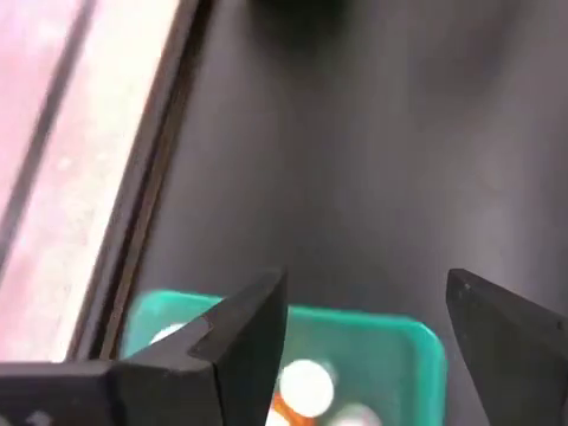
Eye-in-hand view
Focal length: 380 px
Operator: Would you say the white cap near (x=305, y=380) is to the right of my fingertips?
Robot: No
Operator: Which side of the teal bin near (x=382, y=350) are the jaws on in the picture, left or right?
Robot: Left
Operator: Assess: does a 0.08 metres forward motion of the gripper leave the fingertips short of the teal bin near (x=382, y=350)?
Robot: Yes
